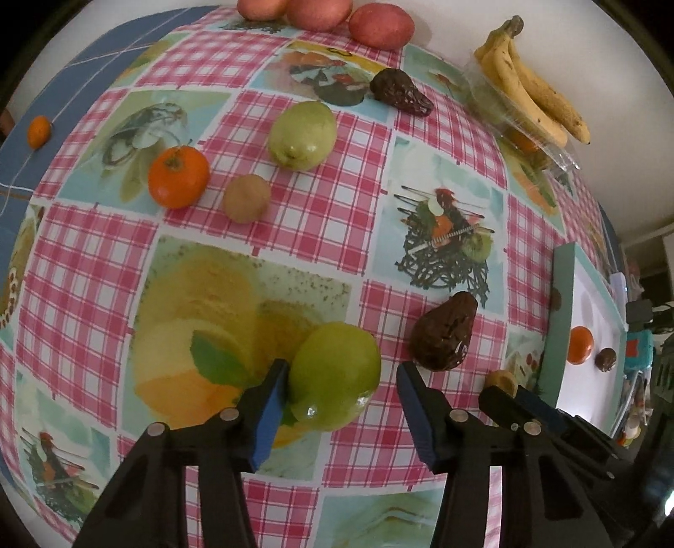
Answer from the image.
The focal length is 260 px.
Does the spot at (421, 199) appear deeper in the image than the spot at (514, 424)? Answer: yep
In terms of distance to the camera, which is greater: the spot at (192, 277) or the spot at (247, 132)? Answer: the spot at (247, 132)
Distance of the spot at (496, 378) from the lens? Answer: 14.9 cm
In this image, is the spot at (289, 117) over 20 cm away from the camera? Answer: nope
